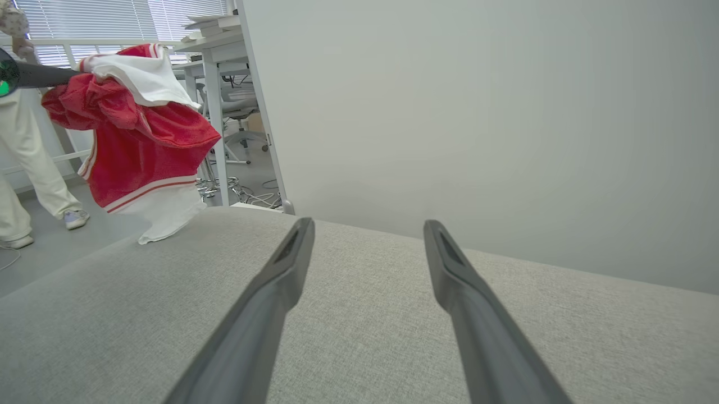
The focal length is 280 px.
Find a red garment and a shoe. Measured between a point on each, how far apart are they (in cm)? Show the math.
Red garment: at (153, 143), depth ≈ 38.0 cm
Shoe: at (76, 216), depth ≈ 145.2 cm
Gap in the image plane ≈ 127.2 cm
Depth gap = 145.2 - 38.0 = 107.2 cm
Distance = sqrt(gap in the image plane^2 + depth gap^2) = sqrt(127.2^2 + 107.2^2) = 166.3 cm
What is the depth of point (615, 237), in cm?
43.6
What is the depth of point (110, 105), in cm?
33.2
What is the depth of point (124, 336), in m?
0.269
